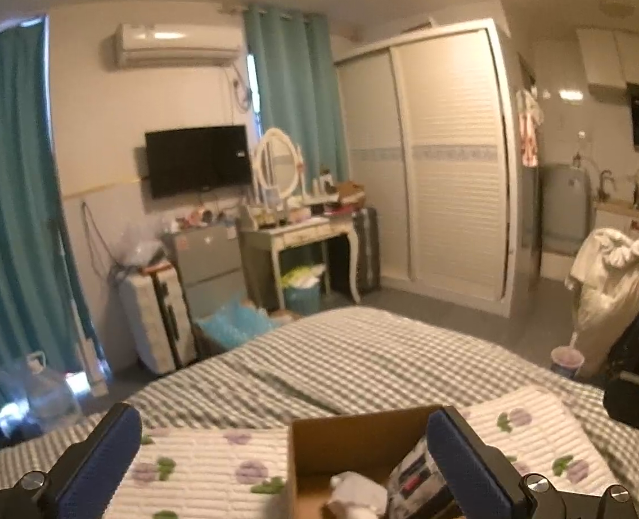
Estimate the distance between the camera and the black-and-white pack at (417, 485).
31.8 centimeters.
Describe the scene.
A bedroom is seen from over a bed with a checked cover, where an open cardboard box sits on floral quilted fabric between two gripper jaws. Behind the bed are a wall-mounted TV, an air conditioner, a white dressing table with an oval mirror, and a wardrobe with sliding doors. Teal curtains hang at the windows, and a sink area is visible on the right.
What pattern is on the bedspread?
Checked
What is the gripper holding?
Nothing; its jaws are open.
